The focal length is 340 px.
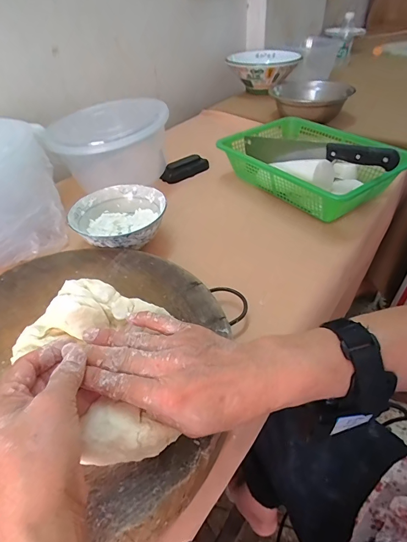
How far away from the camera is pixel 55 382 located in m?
0.218

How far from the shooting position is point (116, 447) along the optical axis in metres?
0.246

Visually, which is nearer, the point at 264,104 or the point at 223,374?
the point at 223,374

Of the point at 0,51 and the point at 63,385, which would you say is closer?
the point at 63,385

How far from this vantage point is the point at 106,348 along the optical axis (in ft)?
0.877

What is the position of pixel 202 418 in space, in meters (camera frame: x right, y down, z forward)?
(-0.001, 0.101, 0.233)

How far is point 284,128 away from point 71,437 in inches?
28.89

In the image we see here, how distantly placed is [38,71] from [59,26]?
0.103 metres

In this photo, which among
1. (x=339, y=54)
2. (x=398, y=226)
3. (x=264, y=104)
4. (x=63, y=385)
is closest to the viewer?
(x=63, y=385)

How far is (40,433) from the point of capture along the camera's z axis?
0.628 feet

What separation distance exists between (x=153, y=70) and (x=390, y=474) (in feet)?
3.327

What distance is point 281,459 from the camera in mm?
442

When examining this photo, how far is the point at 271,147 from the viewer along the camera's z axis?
25.54 inches

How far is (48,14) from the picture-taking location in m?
0.673

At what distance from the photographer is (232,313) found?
0.440m

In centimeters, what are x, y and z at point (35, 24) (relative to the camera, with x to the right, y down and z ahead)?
(-32.7, -48.0, 66.2)

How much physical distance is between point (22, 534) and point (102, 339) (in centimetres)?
12.9

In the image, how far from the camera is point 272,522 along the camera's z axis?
677 mm

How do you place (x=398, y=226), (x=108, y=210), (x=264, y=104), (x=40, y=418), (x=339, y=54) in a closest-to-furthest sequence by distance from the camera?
1. (x=40, y=418)
2. (x=108, y=210)
3. (x=398, y=226)
4. (x=264, y=104)
5. (x=339, y=54)

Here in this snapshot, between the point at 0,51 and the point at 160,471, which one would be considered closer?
the point at 160,471

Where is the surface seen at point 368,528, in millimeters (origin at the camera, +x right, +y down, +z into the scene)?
(174, 272, 360)

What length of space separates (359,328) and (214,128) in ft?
2.703

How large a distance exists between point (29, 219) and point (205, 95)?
0.947 metres
